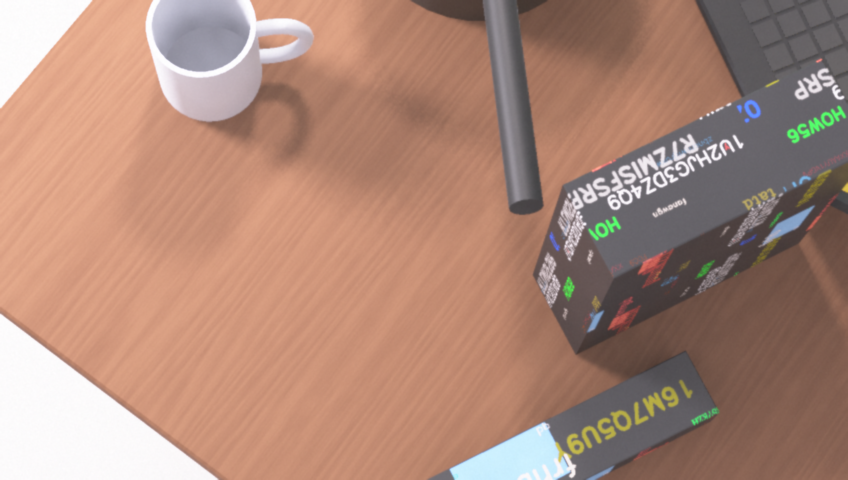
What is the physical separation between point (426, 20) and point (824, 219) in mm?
306

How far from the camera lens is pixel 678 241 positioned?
1.178 meters

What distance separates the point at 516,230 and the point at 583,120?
0.092 m

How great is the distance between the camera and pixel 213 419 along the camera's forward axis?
4.462 feet

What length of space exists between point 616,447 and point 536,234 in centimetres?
16.2

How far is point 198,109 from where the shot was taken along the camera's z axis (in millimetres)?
1390

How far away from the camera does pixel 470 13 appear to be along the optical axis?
1423 millimetres

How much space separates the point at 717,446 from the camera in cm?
136.6

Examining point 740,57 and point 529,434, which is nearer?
point 529,434

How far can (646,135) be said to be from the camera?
1420mm

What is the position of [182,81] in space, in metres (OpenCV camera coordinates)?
(-0.156, -0.103, 1.341)

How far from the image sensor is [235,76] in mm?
1347

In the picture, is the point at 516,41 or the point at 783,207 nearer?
the point at 783,207

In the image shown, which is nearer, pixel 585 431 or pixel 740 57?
pixel 585 431

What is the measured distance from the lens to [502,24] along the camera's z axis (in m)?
1.329

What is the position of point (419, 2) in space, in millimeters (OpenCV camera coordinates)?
(-3, -165, 1433)

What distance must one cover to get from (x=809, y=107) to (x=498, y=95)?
0.209 metres
